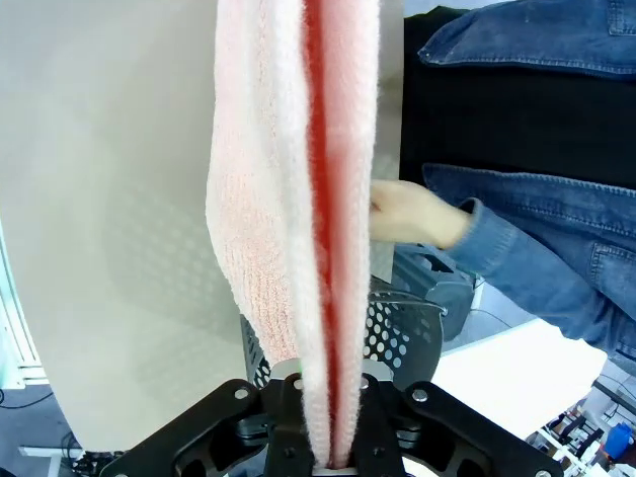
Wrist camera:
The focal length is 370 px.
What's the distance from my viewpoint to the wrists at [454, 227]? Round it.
Maybe 0.34 m.

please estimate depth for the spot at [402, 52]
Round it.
Around 0.50 m.

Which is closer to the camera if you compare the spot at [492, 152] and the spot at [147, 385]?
The spot at [492, 152] is closest.

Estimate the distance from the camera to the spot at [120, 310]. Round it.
The camera is 0.47 m from the spot at [120, 310].

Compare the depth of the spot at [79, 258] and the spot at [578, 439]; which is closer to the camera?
Looks like the spot at [79, 258].

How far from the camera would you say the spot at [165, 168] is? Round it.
Maybe 0.44 m.

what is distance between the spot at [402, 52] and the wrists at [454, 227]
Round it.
Looks like 0.31 m.

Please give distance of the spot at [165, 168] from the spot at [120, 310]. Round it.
It's about 0.21 m.

